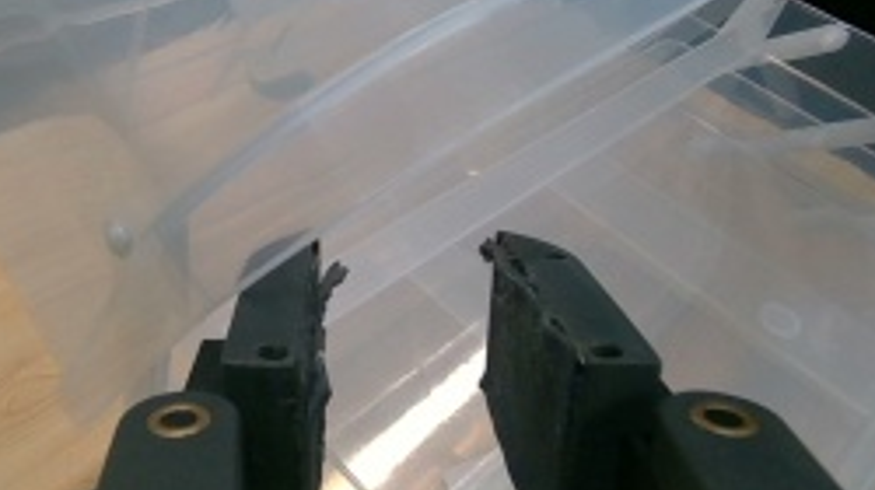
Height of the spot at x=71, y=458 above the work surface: 0.0 inches
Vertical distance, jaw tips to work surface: 8.9 inches
